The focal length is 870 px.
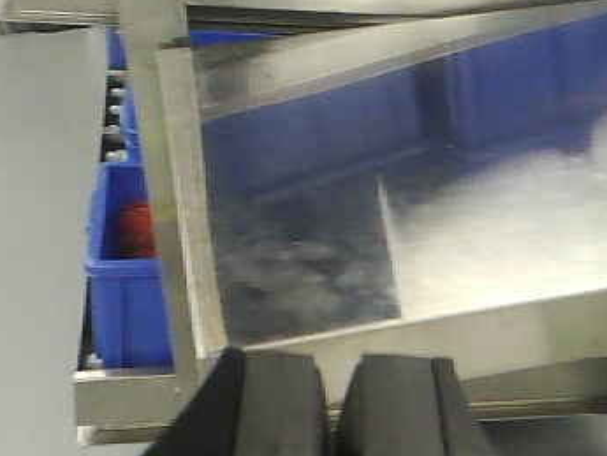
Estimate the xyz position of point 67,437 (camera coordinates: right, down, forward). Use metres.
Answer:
(-0.383, 0.340, 1.424)

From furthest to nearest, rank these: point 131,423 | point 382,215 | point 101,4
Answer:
point 131,423 → point 101,4 → point 382,215

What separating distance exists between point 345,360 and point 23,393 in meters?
1.298

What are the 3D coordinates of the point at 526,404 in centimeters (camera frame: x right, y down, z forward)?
(29.8, 23.5, 116.2)

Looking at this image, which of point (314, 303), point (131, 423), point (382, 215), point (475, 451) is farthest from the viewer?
point (131, 423)

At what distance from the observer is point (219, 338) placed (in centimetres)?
36.4

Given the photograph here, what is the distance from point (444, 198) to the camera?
489 mm

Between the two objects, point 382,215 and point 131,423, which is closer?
point 382,215

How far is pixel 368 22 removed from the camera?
0.862 metres

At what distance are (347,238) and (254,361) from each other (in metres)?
0.332

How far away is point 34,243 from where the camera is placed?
2.062 meters

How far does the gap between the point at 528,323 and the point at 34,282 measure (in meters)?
1.663

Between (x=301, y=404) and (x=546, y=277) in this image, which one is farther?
(x=546, y=277)

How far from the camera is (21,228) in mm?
2148

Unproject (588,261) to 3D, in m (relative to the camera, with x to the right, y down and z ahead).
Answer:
(0.137, 0.016, 0.417)

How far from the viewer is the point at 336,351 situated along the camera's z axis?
14.24 inches

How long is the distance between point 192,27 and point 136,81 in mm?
81

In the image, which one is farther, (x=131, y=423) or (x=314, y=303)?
(x=131, y=423)

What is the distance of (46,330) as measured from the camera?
1.724 metres

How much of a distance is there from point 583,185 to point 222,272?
220mm

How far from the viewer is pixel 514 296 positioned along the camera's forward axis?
1.270ft

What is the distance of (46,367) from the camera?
1607mm

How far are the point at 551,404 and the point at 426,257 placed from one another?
824mm
